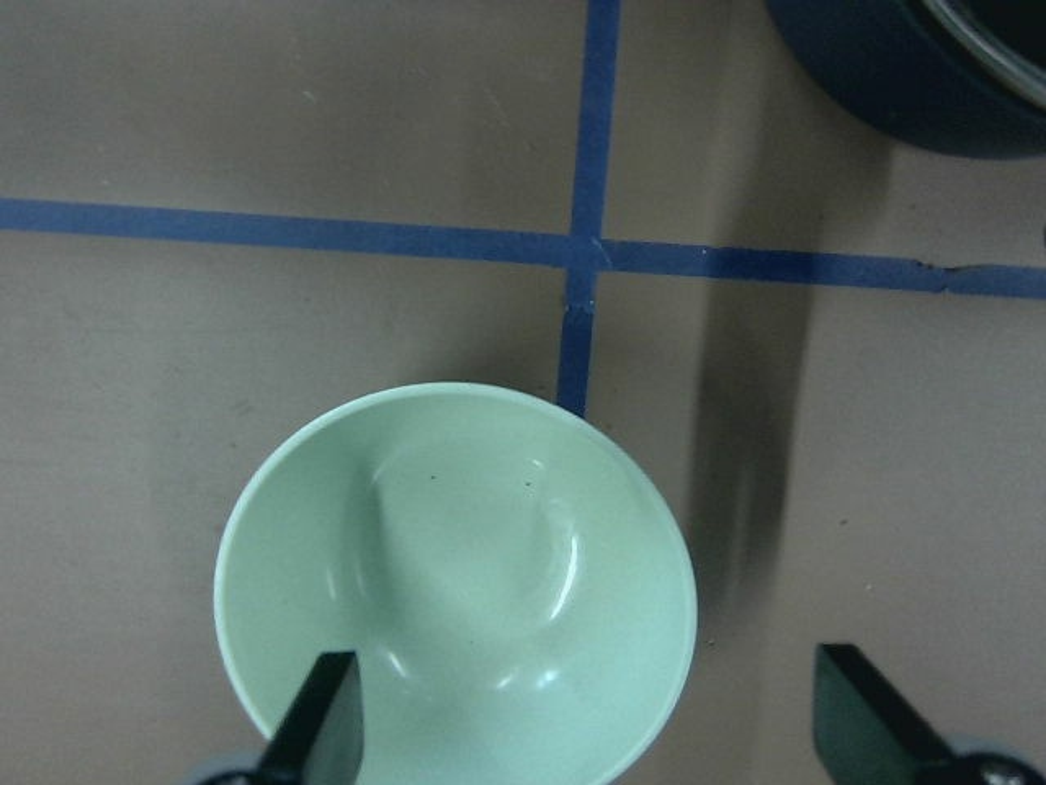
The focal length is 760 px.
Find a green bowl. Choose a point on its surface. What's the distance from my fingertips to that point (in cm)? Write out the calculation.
Where the fingertips would meet: at (582, 666), depth ≈ 16.0 cm
Green bowl: at (455, 532), depth ≈ 26.3 cm
Forward = object depth - fingertip depth = 26.3 - 16.0 = 10.3 cm
Right of the fingertips ≈ -3.6 cm
Down from the fingertips ≈ -0.9 cm
Total distance = sqrt(forward^2 + right^2 + down^2) = sqrt(10.3^2 + (-3.6)^2 + (-0.9)^2) = 10.9 cm
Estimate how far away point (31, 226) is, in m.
0.25
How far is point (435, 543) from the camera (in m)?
0.27
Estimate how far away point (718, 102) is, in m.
0.23
